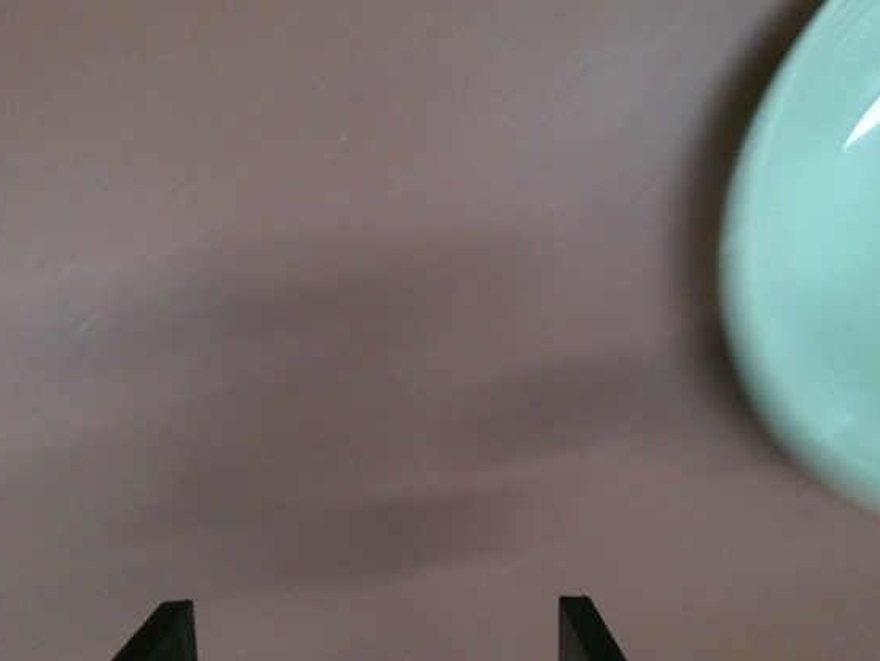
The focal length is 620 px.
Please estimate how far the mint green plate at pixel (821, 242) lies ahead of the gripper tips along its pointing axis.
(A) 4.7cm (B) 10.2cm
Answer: (A)
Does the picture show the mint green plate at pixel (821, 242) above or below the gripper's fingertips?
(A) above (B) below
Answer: (A)
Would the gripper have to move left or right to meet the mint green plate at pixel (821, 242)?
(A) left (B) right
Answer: (B)
